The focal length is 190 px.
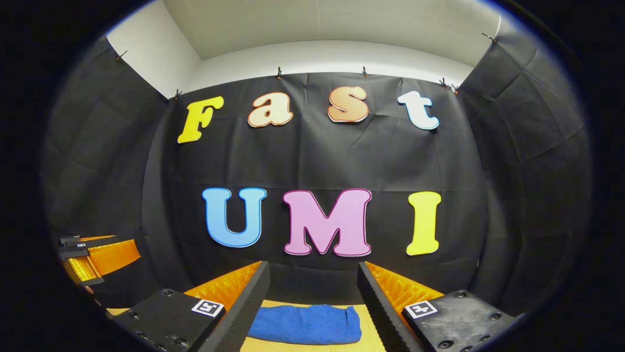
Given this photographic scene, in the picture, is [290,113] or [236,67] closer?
[290,113]

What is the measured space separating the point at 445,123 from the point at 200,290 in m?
1.13

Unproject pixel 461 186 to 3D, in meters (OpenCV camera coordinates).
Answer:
(0.713, 0.050, 0.671)

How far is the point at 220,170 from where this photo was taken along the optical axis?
796mm

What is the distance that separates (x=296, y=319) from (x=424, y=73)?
7.156 feet

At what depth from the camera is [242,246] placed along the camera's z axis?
2.376 feet

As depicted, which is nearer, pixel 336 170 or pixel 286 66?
pixel 336 170

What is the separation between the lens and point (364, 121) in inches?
31.95

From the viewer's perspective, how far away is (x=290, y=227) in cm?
71.9

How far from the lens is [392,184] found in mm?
713

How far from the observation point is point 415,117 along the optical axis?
2.639 ft

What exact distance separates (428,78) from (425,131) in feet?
2.05

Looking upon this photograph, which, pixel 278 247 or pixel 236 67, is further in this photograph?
pixel 236 67

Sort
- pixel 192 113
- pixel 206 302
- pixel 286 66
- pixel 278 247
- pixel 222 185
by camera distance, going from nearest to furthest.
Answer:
pixel 206 302 < pixel 278 247 < pixel 222 185 < pixel 192 113 < pixel 286 66

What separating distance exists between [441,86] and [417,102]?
0.36m

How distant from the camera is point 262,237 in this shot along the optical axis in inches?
28.67

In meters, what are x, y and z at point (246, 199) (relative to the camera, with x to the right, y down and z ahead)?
(-0.289, 0.116, 0.763)

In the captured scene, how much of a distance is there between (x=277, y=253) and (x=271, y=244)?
2.02 inches

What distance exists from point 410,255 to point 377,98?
88.2 cm

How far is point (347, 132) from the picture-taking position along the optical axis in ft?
2.63

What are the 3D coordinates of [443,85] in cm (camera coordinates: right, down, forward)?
(88.7, -71.3, 87.0)

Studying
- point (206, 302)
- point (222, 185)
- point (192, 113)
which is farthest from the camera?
point (192, 113)

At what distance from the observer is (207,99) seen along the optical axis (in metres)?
0.90
